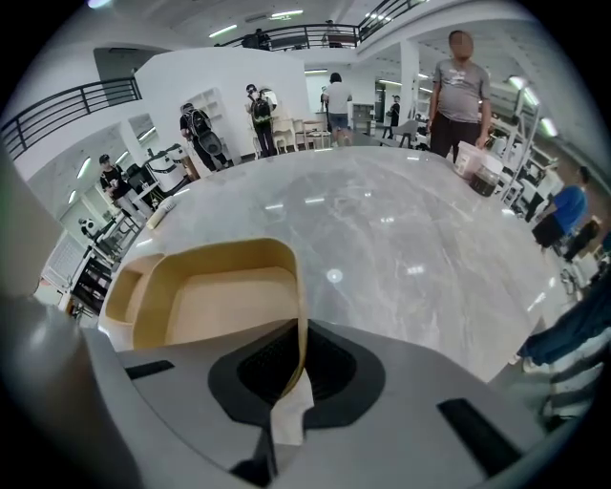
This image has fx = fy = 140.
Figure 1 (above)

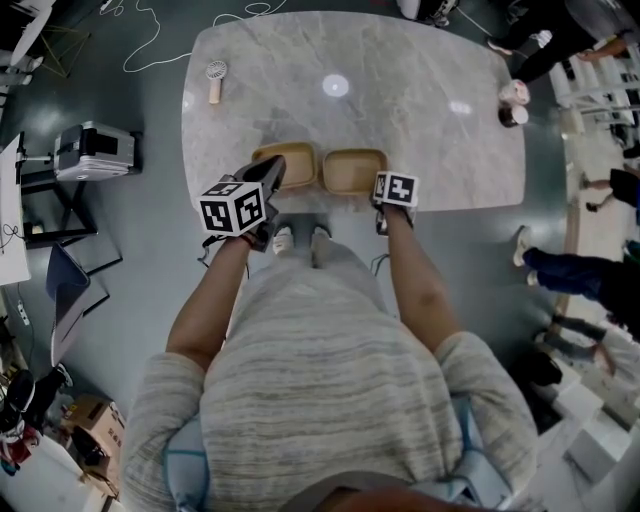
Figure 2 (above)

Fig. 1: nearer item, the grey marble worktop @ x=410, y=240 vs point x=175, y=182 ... The grey marble worktop @ x=410, y=240
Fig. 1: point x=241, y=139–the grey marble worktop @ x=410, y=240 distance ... 3.9m
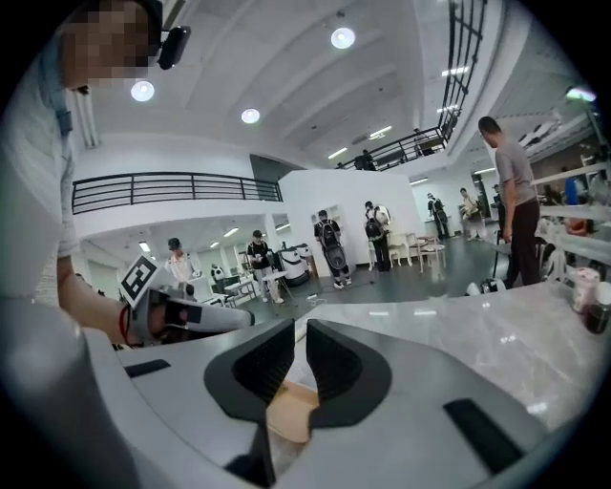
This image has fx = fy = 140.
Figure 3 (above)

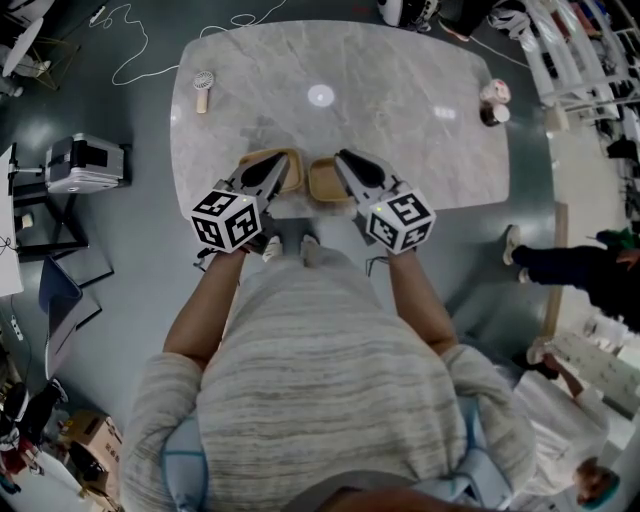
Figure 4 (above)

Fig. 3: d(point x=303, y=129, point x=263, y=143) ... 1.8m
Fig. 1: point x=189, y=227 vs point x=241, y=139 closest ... Point x=189, y=227
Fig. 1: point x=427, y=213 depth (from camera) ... 0.2m
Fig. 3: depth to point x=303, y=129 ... 4.9m
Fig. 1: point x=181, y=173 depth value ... 2.5m
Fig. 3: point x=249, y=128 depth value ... 4.3m
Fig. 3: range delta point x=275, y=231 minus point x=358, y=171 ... 1.2m
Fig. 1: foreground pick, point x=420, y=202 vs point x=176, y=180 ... Point x=420, y=202
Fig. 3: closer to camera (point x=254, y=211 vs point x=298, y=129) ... Point x=254, y=211
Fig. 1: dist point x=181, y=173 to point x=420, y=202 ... 4.1m
